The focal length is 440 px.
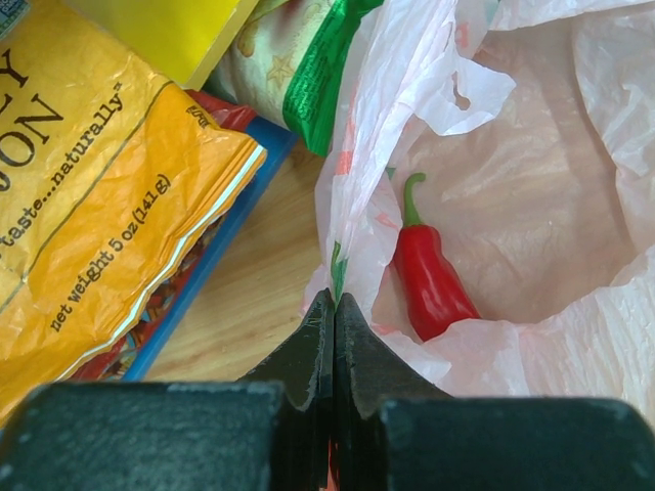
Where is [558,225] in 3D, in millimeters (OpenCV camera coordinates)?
(167, -14, 313)

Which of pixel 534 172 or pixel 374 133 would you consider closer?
pixel 374 133

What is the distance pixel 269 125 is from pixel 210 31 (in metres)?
0.131

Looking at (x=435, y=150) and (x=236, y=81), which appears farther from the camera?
(x=435, y=150)

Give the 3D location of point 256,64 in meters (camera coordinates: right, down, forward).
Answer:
(-0.045, -0.115, 0.284)

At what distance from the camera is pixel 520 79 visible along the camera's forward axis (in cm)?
33.2

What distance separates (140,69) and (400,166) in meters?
0.207

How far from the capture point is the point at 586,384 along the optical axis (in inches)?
7.43

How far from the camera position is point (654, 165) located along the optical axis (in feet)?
0.915

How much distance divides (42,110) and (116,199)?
0.055 metres

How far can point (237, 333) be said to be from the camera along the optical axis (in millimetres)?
371

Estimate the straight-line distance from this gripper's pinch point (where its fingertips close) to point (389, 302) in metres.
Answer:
0.177

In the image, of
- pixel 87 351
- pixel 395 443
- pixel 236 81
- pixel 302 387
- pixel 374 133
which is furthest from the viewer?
pixel 236 81

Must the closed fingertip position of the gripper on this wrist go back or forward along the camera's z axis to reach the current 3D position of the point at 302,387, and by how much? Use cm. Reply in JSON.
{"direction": "back", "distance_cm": 7.5}

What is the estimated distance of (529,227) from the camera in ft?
1.045

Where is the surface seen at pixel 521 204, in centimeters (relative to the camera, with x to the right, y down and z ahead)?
(14.4, -3.1, 32.3)

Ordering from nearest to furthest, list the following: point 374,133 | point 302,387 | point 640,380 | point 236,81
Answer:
point 302,387, point 374,133, point 640,380, point 236,81

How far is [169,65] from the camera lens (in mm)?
255

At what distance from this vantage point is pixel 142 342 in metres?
0.348

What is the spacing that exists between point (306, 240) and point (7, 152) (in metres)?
0.210

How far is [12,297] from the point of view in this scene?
0.211m

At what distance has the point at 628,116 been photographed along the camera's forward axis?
29.1cm

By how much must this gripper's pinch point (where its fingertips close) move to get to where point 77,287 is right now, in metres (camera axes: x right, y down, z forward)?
(-0.119, 0.001, 0.058)

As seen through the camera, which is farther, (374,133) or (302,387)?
(374,133)

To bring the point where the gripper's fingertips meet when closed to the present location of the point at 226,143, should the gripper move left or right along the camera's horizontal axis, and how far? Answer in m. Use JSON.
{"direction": "left", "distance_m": 0.048}

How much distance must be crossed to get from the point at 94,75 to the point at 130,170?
0.048m

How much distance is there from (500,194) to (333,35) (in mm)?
166
